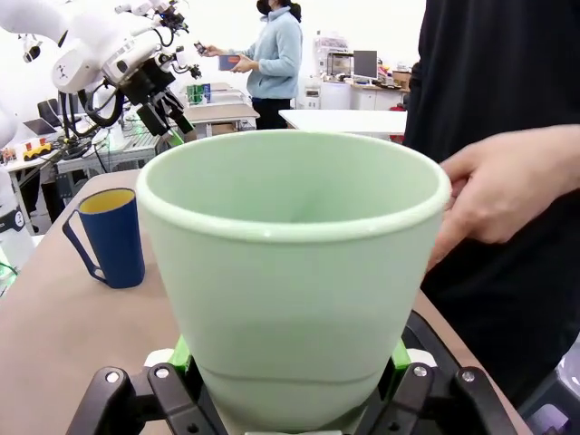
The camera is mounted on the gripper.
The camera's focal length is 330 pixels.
[request] Please report the distance between the lens and point (43, 190). (Unit: cm) Leave out the unit.
[reply] 197.6
[request] Report the depth difference of point (450, 152) with respect to point (73, 391). (Unit: cm) Leave out the unit.
[reply] 13.8
[request] How far apart, point to point, are point (73, 391) and point (43, 190), in cm? Leave out the unit.
[reply] 243.4
[request] Give me the range from the camera to point (36, 347). (Unit: cm) Leave out the unit.
[reply] 28.9
[request] Where along the depth axis is point (456, 113), counting from the camera, in cm? Leave out the unit.
[reply] 36.7
[request] Please identify which of point (554, 265) and point (349, 344) is nearest the camera.
[reply] point (349, 344)
[request] Find the real distance, not the image one, between point (456, 113) and point (450, 152). (Unit: cm) Leave out the unit.
[reply] 5.2
[request] Can you measure point (36, 347) to point (349, 344), in cm? Leave out the unit.
[reply] 40.6
